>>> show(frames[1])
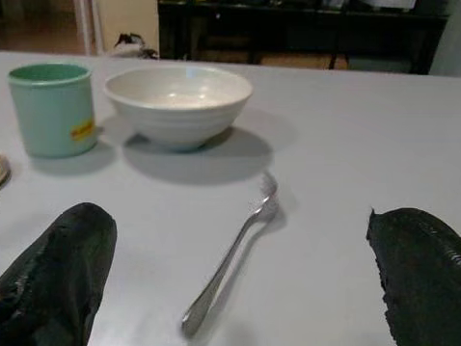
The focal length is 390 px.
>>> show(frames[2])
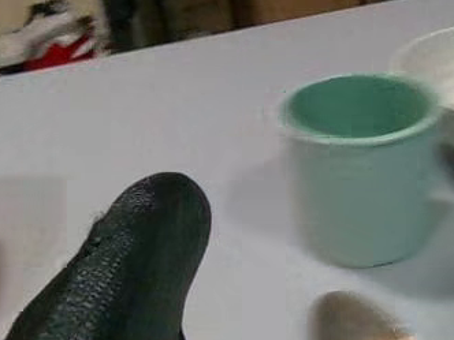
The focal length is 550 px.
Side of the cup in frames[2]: right.
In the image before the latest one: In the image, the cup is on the left.
